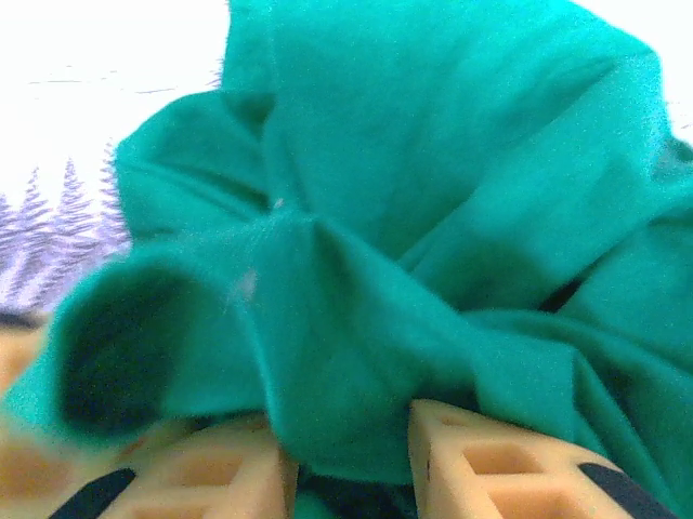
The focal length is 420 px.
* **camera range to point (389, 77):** 141 mm
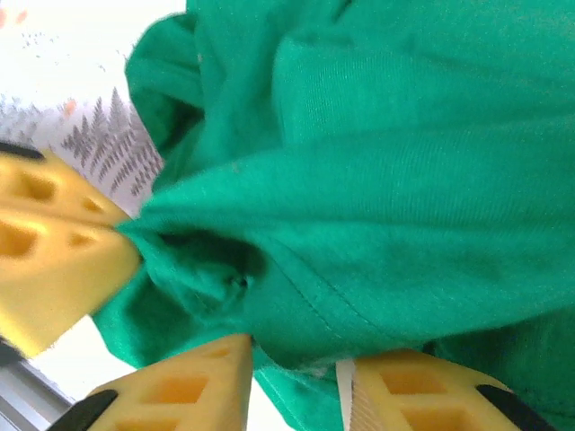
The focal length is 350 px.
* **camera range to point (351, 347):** 73 mm
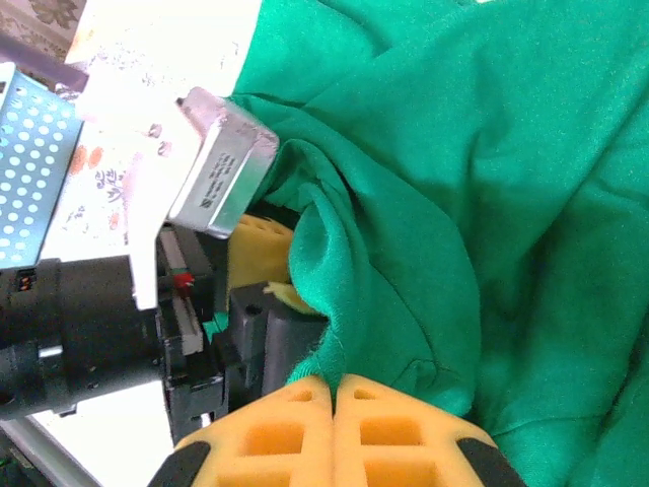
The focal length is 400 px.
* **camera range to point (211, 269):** 156 mm
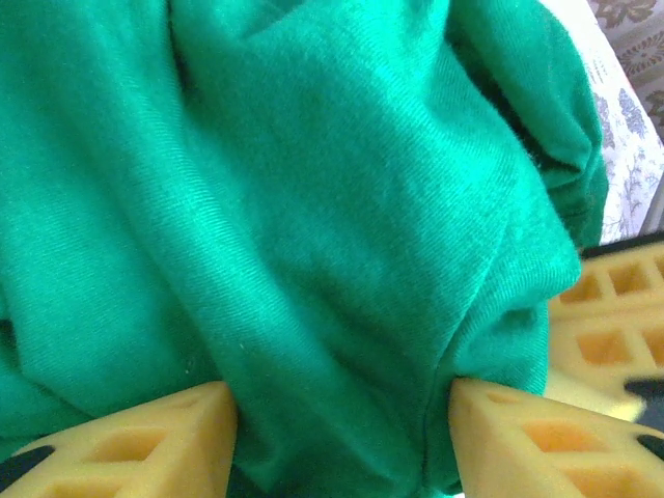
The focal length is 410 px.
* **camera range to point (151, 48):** 73 mm
